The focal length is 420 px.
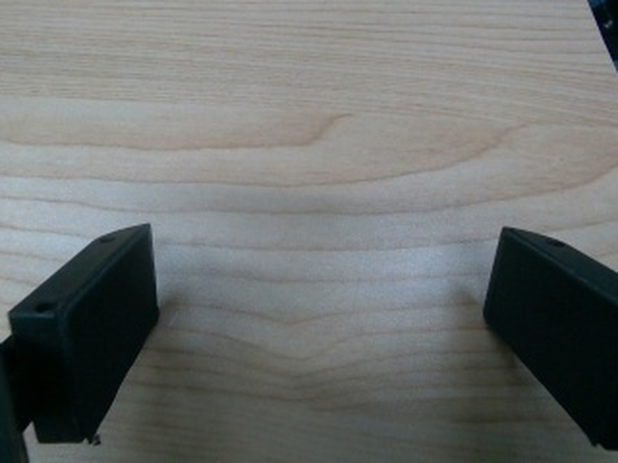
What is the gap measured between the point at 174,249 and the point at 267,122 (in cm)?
5.8

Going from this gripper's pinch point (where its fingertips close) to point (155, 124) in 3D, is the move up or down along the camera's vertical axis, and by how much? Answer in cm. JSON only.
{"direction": "up", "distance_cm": 4.6}

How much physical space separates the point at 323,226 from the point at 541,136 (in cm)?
9.0

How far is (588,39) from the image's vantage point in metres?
0.182

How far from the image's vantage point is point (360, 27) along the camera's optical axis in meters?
0.179

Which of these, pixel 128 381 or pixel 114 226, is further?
pixel 114 226

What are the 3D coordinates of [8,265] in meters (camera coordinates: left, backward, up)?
(0.096, -0.127, -0.011)

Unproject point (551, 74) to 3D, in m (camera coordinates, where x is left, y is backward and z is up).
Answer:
(-0.096, -0.173, 0.063)

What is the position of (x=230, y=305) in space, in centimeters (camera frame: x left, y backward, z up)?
(2.4, -12.8, -2.3)

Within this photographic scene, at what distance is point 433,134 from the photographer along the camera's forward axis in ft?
0.519

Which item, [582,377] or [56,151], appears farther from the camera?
[56,151]

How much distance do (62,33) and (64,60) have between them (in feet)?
0.054

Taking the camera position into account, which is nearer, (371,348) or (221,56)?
(371,348)

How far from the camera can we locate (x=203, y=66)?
0.165m

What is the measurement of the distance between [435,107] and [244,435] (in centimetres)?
13.2

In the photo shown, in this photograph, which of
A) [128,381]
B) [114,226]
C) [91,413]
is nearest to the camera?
[91,413]

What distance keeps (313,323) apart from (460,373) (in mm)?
45

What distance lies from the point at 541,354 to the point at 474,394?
4.3 cm

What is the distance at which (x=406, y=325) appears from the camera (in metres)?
0.130

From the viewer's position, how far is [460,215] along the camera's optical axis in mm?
146

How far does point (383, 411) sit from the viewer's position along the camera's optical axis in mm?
120

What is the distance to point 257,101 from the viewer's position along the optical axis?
0.159 meters

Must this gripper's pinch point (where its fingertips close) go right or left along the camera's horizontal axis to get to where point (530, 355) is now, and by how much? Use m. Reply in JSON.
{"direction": "right", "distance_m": 0.045}

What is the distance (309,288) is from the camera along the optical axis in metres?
0.132

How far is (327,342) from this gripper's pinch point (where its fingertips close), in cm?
3.0

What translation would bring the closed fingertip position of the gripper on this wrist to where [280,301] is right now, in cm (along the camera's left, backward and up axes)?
(1.0, -1.7, -1.5)

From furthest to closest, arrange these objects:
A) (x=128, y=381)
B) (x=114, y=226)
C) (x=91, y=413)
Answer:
1. (x=114, y=226)
2. (x=128, y=381)
3. (x=91, y=413)
